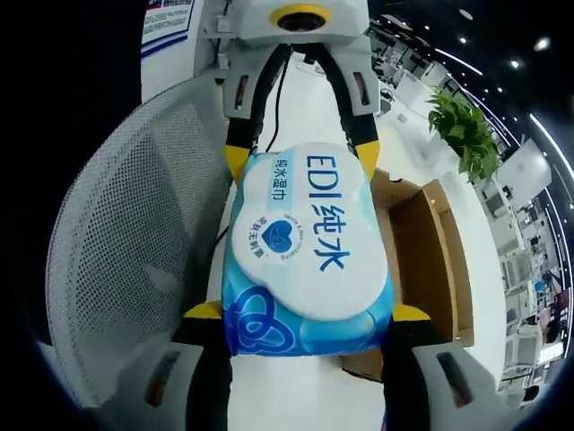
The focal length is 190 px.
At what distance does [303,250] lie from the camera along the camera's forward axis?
82 mm

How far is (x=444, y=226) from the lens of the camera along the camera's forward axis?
0.367 m

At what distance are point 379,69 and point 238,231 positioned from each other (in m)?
2.449

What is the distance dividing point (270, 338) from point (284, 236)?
47 millimetres

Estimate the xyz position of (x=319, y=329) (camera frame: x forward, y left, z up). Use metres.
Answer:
(0.072, -0.008, -0.047)

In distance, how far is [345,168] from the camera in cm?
11.1

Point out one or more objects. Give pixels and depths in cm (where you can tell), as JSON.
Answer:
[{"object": "open brown shoe box", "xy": [430, 259], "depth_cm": 25.9}, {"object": "grey mesh chair", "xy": [126, 250]}, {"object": "green plant", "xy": [462, 127]}, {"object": "black cable", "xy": [276, 113]}]

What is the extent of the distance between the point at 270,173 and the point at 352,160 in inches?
2.11

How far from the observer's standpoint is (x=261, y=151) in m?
0.338

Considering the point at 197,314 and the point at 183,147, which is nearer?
the point at 197,314

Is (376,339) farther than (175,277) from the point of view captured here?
No

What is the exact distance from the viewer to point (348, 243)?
84 mm

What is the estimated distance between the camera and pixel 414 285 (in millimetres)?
272

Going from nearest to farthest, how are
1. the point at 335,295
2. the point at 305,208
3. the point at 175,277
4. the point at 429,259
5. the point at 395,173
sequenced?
the point at 335,295 < the point at 305,208 < the point at 175,277 < the point at 429,259 < the point at 395,173

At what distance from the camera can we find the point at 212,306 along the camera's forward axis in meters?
0.086

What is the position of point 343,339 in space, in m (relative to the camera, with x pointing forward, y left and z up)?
(0.071, -0.019, -0.054)

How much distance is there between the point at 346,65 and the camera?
9.5 cm

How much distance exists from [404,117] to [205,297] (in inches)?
39.10
